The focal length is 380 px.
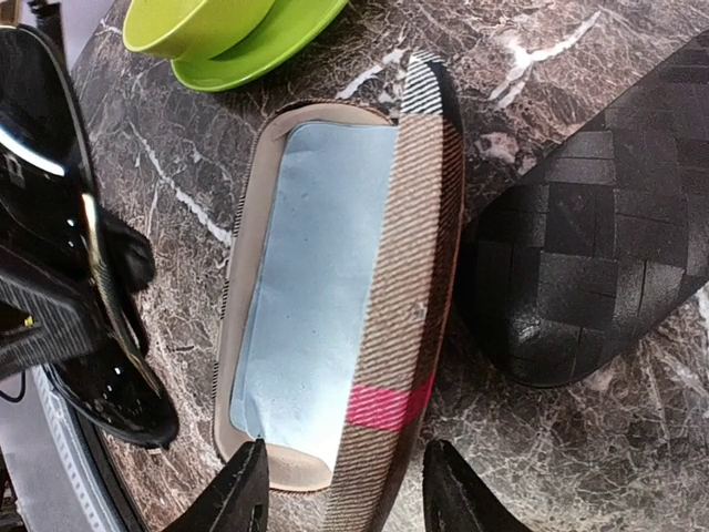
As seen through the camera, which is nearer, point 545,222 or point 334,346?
point 545,222

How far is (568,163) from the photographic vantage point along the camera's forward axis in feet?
0.307

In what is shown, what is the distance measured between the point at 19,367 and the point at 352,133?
0.135m

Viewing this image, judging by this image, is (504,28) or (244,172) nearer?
(504,28)

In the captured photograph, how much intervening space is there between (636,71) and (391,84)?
107mm

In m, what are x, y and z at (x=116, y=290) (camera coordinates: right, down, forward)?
(-0.060, 0.006, 0.088)

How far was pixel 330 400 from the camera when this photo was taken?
137mm

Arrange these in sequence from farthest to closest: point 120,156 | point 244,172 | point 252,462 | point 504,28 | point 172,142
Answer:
point 120,156, point 172,142, point 244,172, point 504,28, point 252,462

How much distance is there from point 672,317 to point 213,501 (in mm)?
149

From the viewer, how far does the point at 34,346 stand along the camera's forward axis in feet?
0.236

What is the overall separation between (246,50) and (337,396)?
18.7 centimetres

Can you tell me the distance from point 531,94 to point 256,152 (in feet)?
0.374

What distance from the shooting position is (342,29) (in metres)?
0.170

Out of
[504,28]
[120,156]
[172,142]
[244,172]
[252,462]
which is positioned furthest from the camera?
[120,156]

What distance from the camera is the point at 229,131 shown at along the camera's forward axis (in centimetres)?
19.9

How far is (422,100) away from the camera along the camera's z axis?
8.0 centimetres

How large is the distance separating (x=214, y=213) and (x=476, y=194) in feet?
0.447

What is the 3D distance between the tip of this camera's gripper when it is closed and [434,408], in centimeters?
5.5

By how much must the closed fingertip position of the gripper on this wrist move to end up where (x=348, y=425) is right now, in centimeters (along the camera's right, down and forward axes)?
(0.1, -1.8, -1.8)

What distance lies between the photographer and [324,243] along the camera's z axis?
14.3 centimetres

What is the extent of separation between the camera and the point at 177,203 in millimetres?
215

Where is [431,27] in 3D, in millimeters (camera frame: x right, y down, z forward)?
(40, -111, 148)

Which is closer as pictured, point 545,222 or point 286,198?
point 545,222

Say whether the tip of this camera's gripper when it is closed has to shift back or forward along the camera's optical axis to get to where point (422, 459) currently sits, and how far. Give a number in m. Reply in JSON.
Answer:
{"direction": "forward", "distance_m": 0.042}

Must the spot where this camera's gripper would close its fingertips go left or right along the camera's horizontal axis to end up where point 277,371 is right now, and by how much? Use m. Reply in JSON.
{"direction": "left", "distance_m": 0.027}

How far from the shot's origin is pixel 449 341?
0.446 ft

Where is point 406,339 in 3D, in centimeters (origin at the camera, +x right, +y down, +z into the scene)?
(1.2, 1.5, 7.5)
